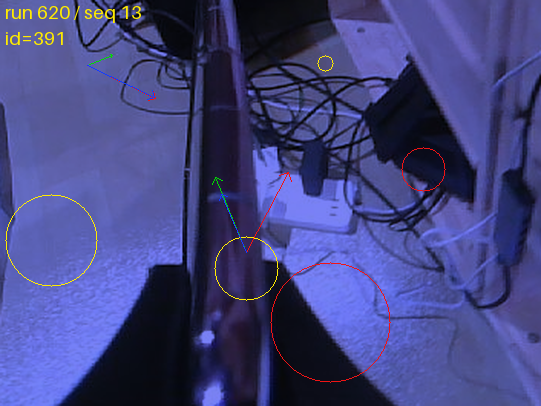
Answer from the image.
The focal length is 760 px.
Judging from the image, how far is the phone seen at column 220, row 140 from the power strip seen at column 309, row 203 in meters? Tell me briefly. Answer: Just about 1.19m.
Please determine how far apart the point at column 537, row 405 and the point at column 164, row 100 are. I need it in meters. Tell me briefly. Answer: Just about 0.87m.
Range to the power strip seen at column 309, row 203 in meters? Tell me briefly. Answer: 1.30m.
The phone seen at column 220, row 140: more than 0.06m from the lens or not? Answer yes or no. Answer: yes
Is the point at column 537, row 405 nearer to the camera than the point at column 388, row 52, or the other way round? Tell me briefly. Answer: The point at column 537, row 405.
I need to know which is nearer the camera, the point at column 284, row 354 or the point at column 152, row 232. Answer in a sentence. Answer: The nearer one is the point at column 284, row 354.
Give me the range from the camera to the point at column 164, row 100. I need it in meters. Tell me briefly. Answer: 1.52m or so.
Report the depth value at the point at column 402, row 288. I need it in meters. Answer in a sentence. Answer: I'd estimate 1.24m.
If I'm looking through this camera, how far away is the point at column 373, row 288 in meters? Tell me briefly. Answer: Approximately 1.25m.
